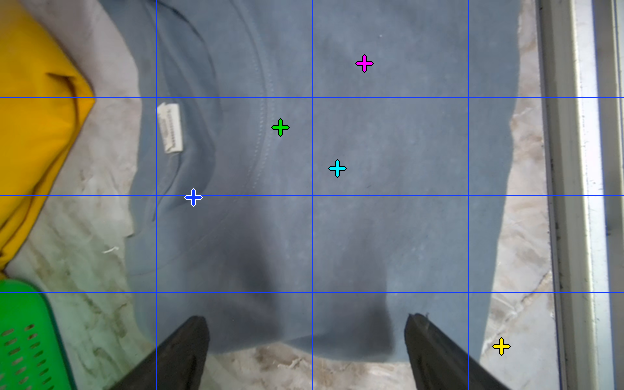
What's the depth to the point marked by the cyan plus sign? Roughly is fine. About 11cm.
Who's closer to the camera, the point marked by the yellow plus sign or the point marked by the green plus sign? the point marked by the green plus sign
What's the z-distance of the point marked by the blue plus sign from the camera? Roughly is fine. Roughly 13cm from the viewpoint.
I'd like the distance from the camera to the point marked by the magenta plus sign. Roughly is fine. Roughly 11cm from the viewpoint.
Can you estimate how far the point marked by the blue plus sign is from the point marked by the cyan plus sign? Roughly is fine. ~9cm
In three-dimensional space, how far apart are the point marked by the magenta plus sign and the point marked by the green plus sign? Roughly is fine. It's about 5cm.
